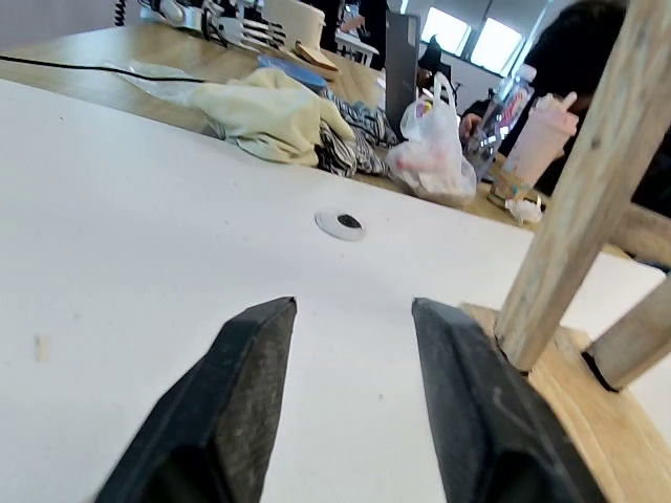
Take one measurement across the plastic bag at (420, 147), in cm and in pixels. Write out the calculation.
True size ≈ 12.2 cm
Edges: (387, 157), (459, 137)
Size in the image = √((459 − 387)² + (157 − 137)²) = 75 px
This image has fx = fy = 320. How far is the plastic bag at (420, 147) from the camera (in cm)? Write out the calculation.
Distance = focal length × true size / size in the image = 320 × 12.2 / 75 = 52.1 cm
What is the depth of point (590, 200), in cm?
16.5
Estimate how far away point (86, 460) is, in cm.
13.5
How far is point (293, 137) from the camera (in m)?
0.416
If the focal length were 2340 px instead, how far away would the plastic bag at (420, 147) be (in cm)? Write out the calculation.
Distance = focal length × true size / size in the image = 2340 × 12.2 / 75 = 380.6 cm
